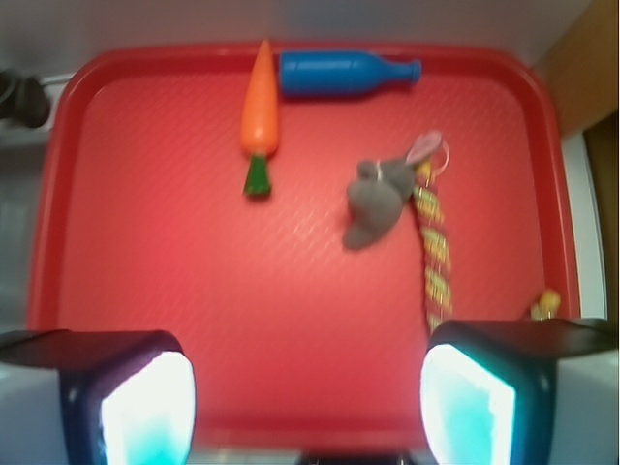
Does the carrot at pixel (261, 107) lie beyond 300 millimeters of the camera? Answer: no
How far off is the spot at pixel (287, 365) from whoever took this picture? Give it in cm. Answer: 23.4
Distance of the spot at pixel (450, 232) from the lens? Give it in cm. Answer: 24.7
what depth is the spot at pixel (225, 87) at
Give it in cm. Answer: 26.9
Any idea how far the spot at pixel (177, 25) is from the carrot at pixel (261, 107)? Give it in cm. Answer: 10.0
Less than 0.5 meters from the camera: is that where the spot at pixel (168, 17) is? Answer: yes
